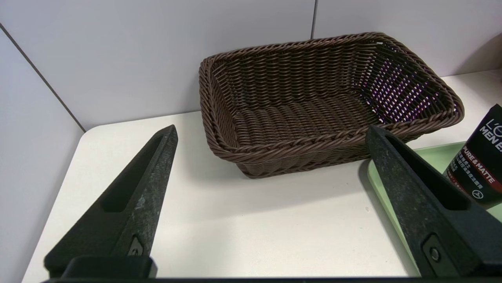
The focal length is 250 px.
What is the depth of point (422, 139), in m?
0.380
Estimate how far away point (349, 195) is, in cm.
32.7
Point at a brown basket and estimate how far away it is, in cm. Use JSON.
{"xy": [295, 96], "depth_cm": 43.3}
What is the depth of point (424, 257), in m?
0.079
